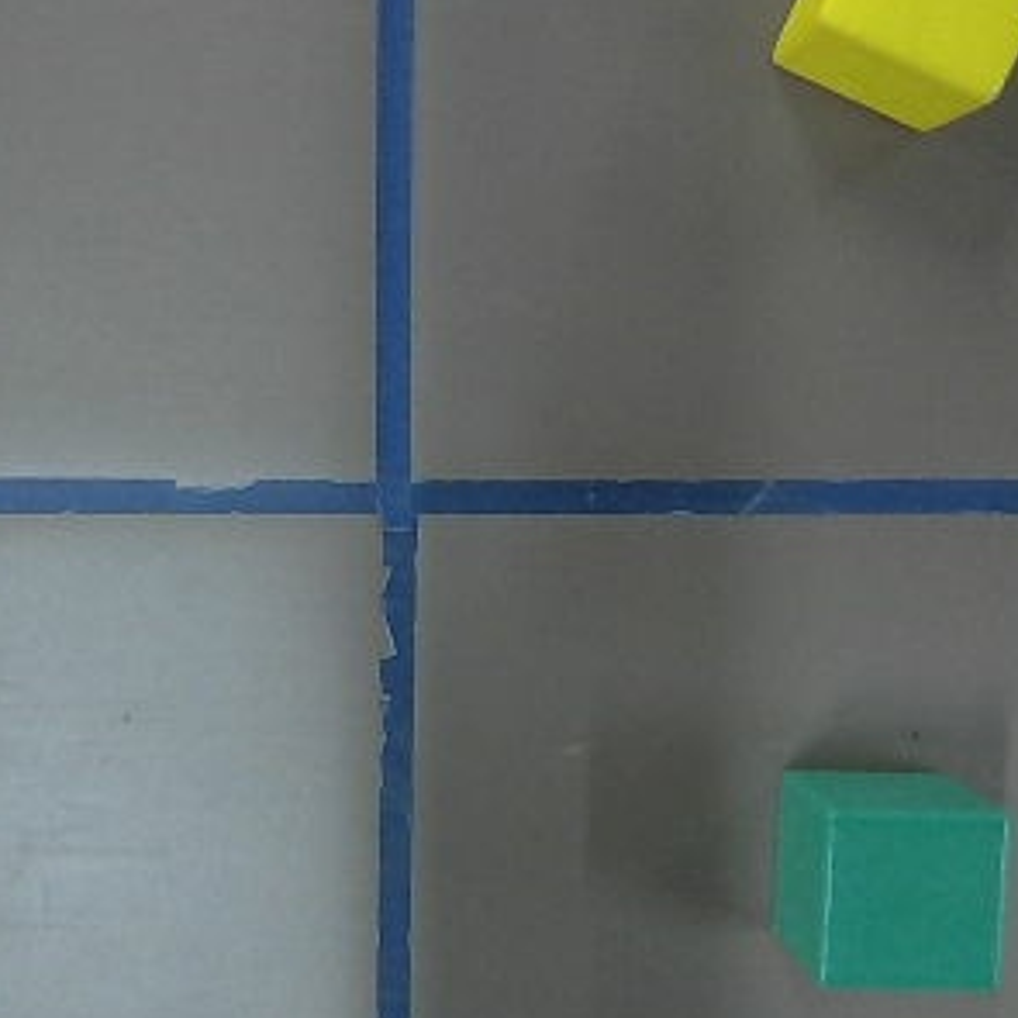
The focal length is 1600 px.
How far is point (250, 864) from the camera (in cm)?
47.5
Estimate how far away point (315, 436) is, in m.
0.454
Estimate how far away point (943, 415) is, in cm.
46.6
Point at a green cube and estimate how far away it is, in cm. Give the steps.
Position in the image: (888, 854)
Opposite edges: (777, 878), (1004, 884)
Span in pixels = √((1004 − 777)² + (884 − 878)²) = 227 px
Real span ≈ 6.2 cm
Depth = focal length × real span ÷ span in pixels = 1600 × 6.2 ÷ 227 = 43.7 cm
